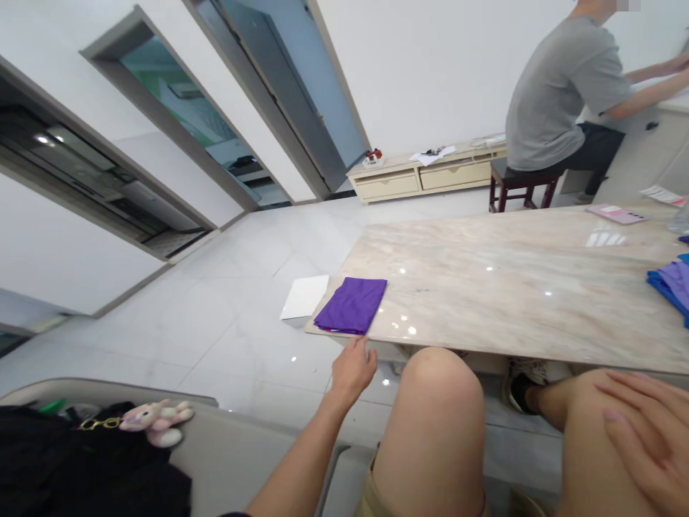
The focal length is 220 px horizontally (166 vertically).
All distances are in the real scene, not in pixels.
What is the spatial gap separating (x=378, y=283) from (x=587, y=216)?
2.567ft

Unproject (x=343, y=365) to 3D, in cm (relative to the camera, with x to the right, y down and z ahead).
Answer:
(0.1, 29.1, 46.1)

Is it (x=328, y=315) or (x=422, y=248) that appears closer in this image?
(x=328, y=315)

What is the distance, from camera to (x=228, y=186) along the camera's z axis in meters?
3.357

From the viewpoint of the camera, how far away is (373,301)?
26.47 inches

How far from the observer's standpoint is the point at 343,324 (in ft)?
2.022

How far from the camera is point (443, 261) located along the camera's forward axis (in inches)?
27.63

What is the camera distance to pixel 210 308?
1821 mm

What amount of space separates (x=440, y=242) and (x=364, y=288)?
1.215 ft

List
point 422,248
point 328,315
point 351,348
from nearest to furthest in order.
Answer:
1. point 351,348
2. point 328,315
3. point 422,248

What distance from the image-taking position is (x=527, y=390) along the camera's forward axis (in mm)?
495

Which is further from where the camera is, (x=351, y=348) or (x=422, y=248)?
(x=422, y=248)

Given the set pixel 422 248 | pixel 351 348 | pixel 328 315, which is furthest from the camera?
pixel 422 248

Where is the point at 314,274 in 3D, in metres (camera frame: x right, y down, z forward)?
(-0.206, 0.156, 1.698)

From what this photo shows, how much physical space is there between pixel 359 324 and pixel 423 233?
0.555m

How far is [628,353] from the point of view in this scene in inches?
13.36

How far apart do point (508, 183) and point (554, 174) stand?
210 mm

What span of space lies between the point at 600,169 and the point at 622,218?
62.2 centimetres

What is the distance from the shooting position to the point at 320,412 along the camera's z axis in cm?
38.5

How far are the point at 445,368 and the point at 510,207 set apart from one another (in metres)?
1.921

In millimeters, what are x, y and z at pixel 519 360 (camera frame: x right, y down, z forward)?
(514, 403, 583)

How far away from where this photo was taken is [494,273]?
0.586m
